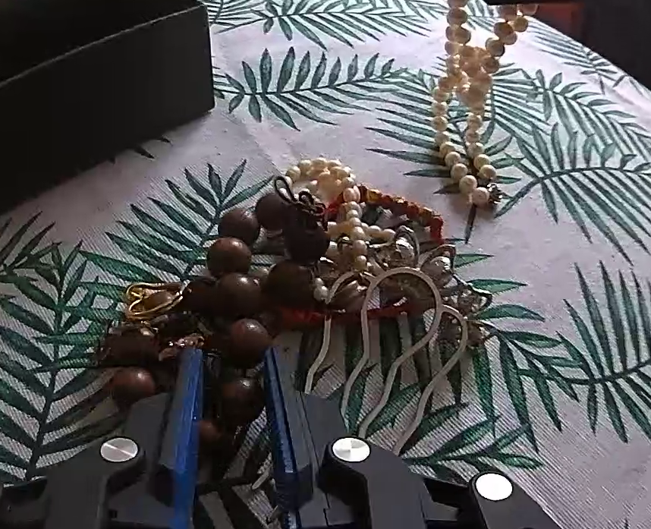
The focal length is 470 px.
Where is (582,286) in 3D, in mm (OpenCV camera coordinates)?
(106, 10, 170)

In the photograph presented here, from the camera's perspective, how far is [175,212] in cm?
17.2

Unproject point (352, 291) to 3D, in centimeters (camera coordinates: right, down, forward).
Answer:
(0.8, 0.8, 14.2)

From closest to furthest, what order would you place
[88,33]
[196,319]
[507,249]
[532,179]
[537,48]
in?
[196,319], [507,249], [532,179], [88,33], [537,48]

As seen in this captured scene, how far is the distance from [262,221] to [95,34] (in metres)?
0.19

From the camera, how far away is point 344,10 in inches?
11.97

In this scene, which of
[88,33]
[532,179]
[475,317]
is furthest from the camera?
[88,33]

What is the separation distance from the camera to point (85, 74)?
5.91 inches

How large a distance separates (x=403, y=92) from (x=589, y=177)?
11.1 centimetres

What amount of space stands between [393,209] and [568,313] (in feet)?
0.27

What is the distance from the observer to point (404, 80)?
24.7 cm

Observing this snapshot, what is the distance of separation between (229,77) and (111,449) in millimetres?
210

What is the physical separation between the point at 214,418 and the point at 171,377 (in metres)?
0.02

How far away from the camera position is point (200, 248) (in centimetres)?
16.3

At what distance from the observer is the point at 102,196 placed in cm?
17.3

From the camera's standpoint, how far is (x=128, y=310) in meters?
0.14

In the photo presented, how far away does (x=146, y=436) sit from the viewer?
82mm

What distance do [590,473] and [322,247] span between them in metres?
0.12

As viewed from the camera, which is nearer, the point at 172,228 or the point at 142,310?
the point at 142,310

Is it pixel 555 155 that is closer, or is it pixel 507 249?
pixel 507 249

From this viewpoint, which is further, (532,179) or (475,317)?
(532,179)

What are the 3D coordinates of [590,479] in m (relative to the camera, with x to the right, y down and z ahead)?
(0.090, 0.069, 0.123)

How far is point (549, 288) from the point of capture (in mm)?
169
